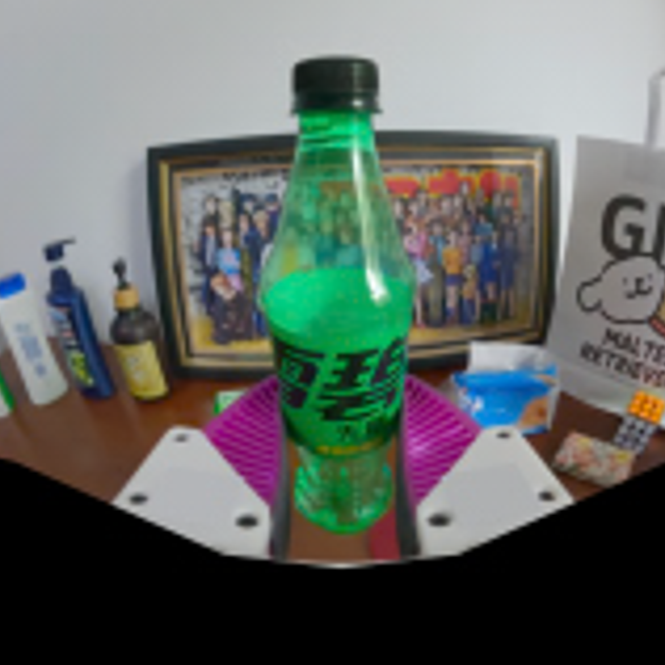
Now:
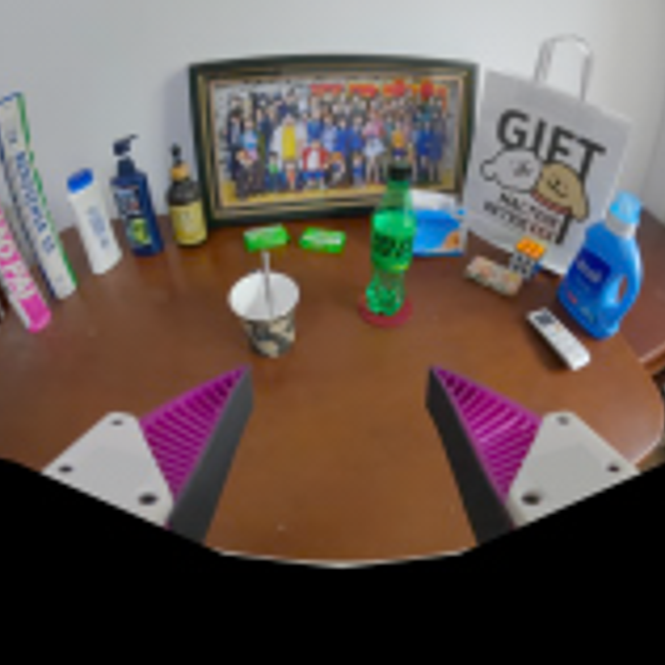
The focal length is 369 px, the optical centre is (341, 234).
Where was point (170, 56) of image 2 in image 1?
[136, 139]
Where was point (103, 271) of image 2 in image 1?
[43, 403]
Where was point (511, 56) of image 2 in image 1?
[592, 125]
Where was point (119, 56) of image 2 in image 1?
[82, 136]
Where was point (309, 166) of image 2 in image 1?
hidden
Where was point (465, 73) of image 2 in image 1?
[540, 153]
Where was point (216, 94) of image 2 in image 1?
[185, 192]
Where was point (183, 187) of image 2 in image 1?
[130, 320]
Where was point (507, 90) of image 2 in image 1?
[611, 165]
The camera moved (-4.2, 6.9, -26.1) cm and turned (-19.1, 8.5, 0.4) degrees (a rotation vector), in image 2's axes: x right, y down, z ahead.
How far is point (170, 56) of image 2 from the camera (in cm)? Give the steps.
Same point in image 1: (136, 139)
Lens distortion: too large to triangulate
Estimated depth: about 64.5 cm
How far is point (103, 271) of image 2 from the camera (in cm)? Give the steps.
Same point in image 1: (43, 403)
Lens distortion: too large to triangulate
Estimated depth: about 63.4 cm
